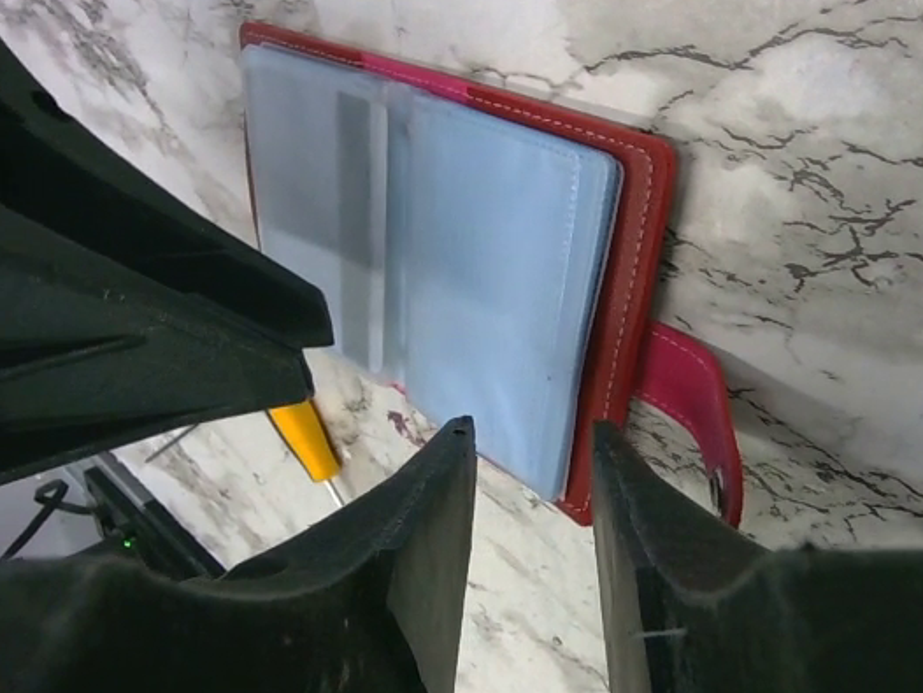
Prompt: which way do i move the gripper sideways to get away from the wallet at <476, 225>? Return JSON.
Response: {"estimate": "right"}

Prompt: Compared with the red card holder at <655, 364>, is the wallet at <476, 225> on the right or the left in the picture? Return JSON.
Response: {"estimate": "left"}

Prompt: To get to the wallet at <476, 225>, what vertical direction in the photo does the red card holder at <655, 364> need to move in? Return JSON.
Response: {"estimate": "up"}

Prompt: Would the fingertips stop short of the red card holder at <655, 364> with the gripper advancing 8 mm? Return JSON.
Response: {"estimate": true}

